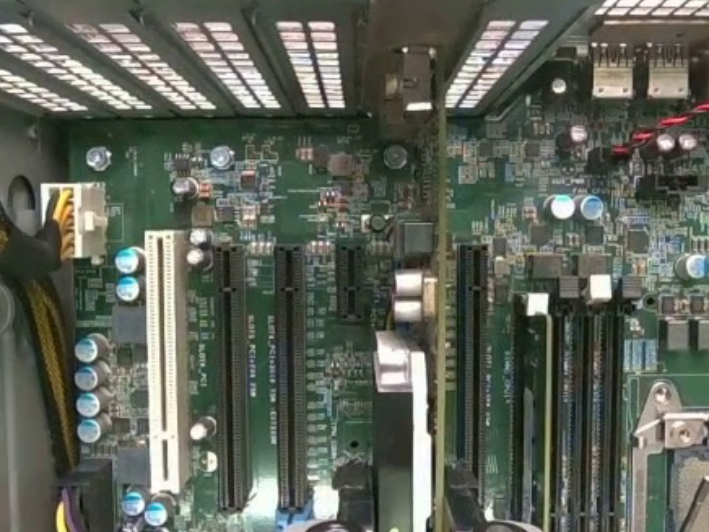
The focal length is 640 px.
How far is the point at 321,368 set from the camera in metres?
0.22

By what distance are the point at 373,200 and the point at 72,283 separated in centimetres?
10.6

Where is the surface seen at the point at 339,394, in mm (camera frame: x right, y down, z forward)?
(-5, 44, 221)

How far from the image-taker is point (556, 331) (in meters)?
0.21

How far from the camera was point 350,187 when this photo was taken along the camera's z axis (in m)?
0.22

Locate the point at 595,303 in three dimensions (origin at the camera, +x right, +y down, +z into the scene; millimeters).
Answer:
(78, 12, 205)

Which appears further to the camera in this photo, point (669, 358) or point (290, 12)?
point (669, 358)

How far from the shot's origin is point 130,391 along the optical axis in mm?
221

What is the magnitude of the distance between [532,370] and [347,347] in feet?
0.21

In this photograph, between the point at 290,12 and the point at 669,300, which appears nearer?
the point at 290,12

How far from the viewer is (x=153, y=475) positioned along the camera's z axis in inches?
8.21

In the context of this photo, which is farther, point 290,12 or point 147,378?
point 147,378

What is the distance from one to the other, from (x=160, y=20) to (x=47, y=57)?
41 millimetres

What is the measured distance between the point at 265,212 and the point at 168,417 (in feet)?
0.25

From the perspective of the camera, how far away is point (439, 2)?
11.3 cm

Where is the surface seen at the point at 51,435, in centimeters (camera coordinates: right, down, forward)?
(-10.2, 5.7, 21.7)

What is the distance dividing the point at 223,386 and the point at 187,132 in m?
0.09

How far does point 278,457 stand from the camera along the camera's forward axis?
22.0cm

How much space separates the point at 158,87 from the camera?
6.95 inches

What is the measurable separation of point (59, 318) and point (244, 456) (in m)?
0.08

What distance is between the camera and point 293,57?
5.86 inches
